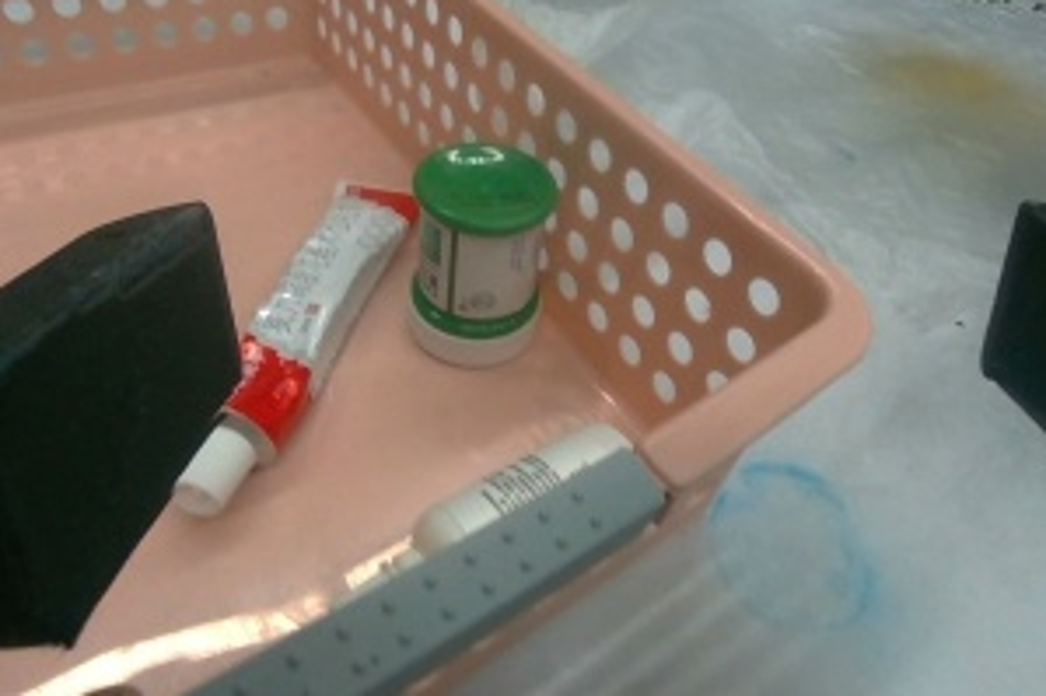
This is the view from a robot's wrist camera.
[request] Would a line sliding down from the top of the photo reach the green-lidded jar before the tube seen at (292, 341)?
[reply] yes
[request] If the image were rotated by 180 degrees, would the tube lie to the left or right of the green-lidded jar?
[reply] right
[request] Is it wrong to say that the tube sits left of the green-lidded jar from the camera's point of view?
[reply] no
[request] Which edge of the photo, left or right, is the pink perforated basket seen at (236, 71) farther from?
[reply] right
